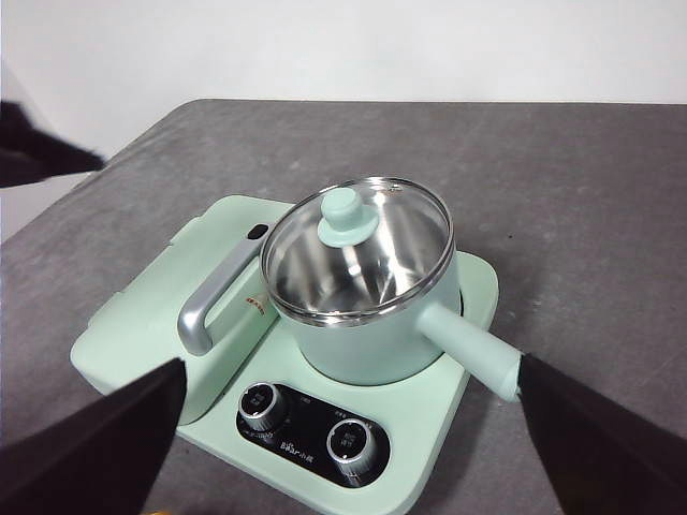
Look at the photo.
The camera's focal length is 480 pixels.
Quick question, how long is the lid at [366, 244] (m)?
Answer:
Approximately 0.154 m
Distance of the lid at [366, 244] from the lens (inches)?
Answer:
Approximately 14.4 in
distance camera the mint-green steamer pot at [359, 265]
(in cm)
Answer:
Approximately 37.1 cm
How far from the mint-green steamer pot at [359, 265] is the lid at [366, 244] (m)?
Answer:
Approximately 0.018 m
